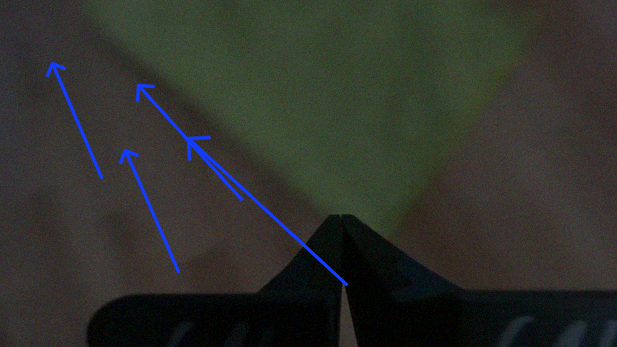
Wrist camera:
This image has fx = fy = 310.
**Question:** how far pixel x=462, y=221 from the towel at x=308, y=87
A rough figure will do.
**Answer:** I get 126 mm.

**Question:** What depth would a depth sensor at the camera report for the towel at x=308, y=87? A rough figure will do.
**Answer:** Maybe 209 mm.

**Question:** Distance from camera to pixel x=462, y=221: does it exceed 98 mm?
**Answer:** yes

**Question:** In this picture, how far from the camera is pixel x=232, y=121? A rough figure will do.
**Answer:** Looks like 219 mm.

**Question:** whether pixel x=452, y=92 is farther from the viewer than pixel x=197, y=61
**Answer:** no

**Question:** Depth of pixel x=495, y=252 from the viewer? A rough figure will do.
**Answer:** Approximately 174 mm.

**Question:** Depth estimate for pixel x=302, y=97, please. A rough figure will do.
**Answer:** I'd say 209 mm.

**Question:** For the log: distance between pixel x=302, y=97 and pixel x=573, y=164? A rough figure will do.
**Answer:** About 160 mm apart.

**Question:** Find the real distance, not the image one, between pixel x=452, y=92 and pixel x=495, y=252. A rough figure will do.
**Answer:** roughly 96 mm

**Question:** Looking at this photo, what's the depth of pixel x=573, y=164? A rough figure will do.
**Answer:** 168 mm or so.

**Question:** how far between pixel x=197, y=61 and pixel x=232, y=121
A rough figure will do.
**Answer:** Estimated: 56 mm.

